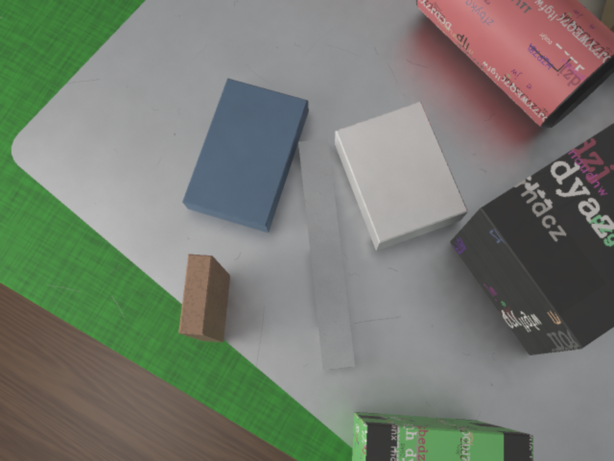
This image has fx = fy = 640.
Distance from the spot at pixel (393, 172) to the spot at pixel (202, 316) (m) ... 0.147
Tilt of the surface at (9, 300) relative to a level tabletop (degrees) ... 0
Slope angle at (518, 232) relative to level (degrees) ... 0
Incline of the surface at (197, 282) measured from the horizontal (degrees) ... 0
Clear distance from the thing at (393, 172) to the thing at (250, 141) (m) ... 0.023
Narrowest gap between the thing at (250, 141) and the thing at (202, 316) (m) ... 0.033
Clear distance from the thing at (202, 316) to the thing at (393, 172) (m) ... 0.092
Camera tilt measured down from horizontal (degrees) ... 77
